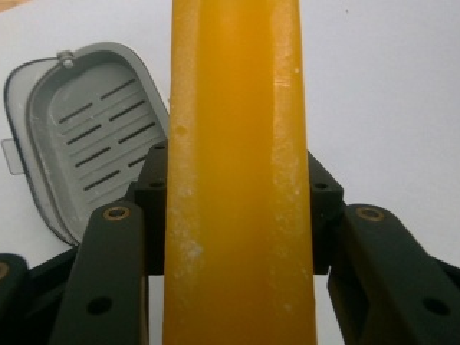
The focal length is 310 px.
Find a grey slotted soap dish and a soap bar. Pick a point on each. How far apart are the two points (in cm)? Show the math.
Grey slotted soap dish: at (88, 120), depth: about 19.8 cm
Soap bar: at (237, 233), depth: about 7.1 cm
Gap in the image plane: about 9.5 cm
Depth gap = 19.8 - 7.1 = 12.7 cm
Distance = sqrt(gap in the image plane^2 + depth gap^2) = sqrt(9.5^2 + 12.7^2) = 15.9 cm
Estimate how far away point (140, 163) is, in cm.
18.7
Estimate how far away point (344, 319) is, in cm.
7.4
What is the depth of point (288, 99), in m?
0.077
